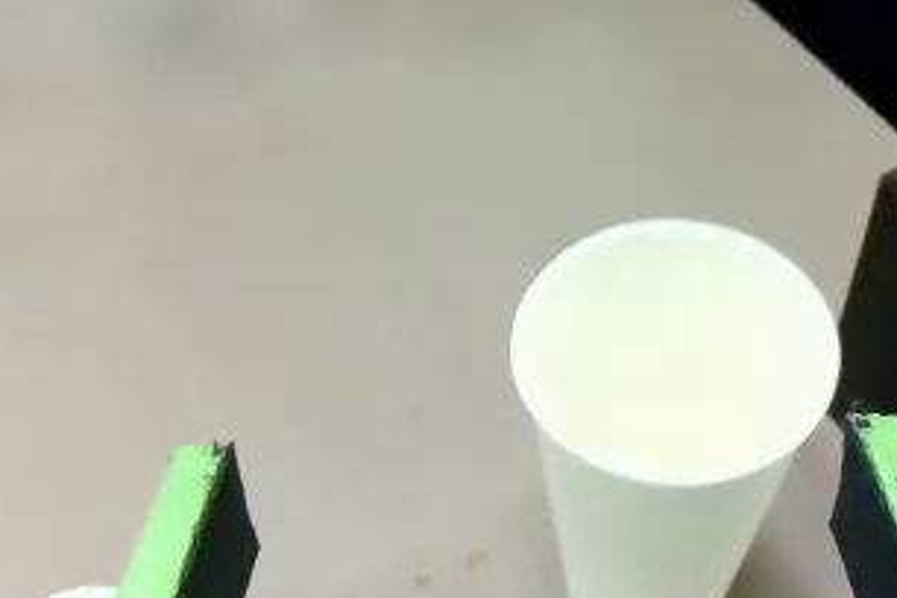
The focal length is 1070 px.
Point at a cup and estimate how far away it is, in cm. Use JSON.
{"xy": [672, 432], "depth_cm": 34.8}
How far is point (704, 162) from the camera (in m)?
0.56
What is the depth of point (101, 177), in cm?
57.4
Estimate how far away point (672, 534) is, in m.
0.28
